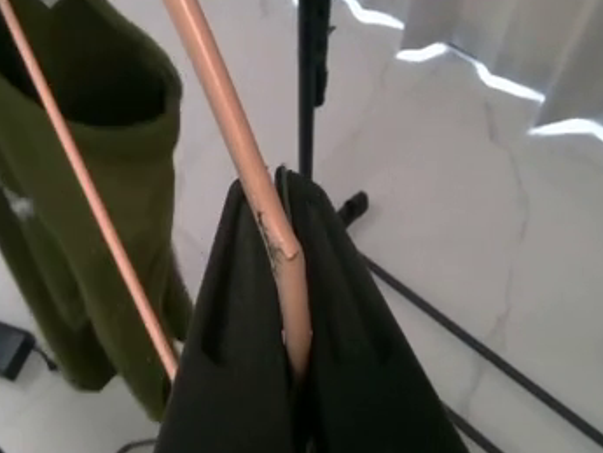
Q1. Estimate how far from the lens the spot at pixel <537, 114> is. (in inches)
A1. 55.3 inches

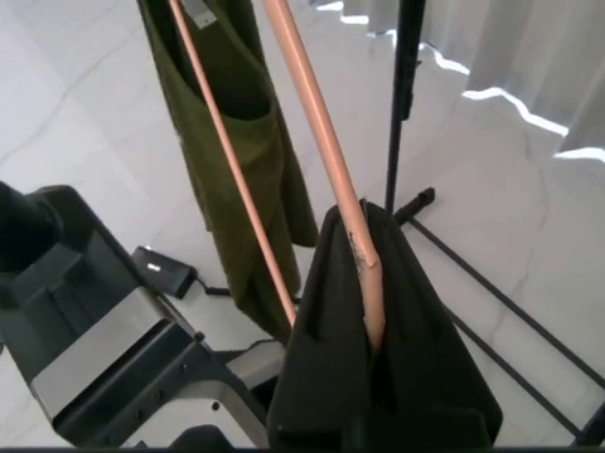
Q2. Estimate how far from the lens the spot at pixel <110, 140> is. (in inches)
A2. 61.7 inches

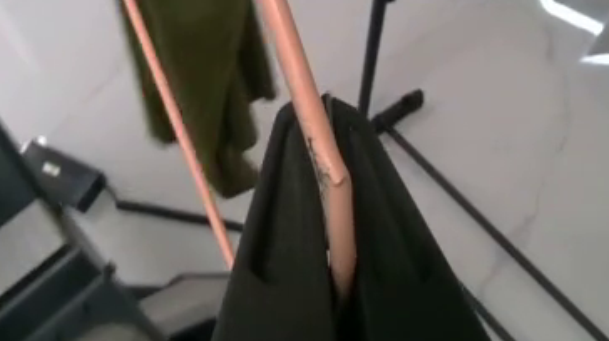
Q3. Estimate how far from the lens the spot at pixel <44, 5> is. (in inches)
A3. 57.2 inches

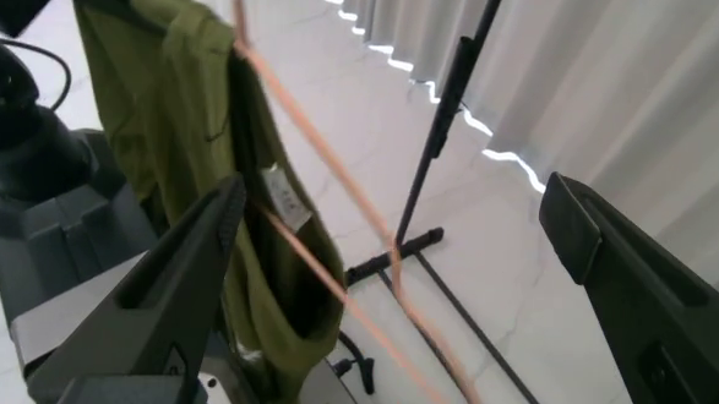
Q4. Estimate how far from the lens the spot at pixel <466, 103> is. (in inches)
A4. 68.8 inches

